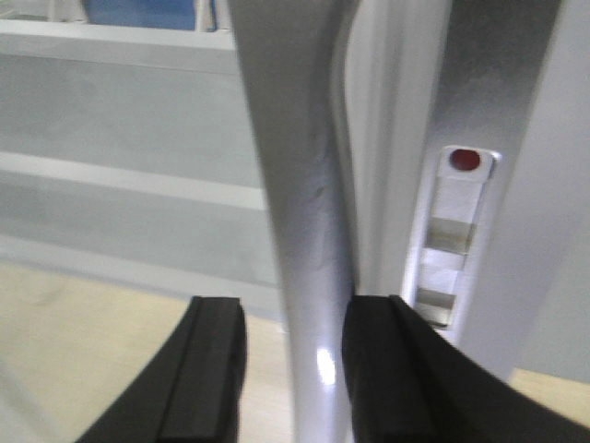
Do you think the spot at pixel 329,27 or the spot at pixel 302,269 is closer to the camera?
The spot at pixel 329,27
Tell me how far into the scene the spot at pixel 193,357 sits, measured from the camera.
0.087 m
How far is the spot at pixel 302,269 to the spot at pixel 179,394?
0.072 m
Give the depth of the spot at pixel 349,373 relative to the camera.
0.105 m
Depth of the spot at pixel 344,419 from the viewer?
0.239 m
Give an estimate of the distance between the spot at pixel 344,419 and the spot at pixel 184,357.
0.178 m
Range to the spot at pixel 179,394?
0.077 m
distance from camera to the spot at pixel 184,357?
0.087 m
